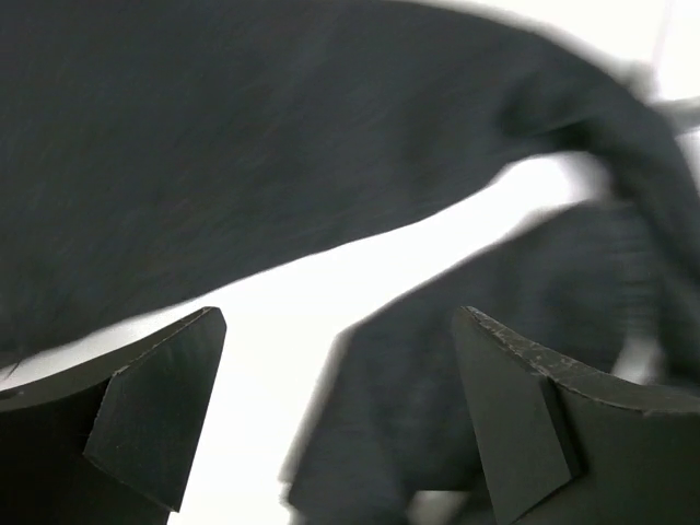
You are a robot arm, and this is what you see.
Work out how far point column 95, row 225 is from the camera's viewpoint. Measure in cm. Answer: 21
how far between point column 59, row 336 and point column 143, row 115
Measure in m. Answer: 0.12
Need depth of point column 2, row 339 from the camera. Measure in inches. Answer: 8
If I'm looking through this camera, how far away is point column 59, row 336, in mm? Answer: 204
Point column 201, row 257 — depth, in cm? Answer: 23
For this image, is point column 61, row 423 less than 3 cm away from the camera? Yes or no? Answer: no
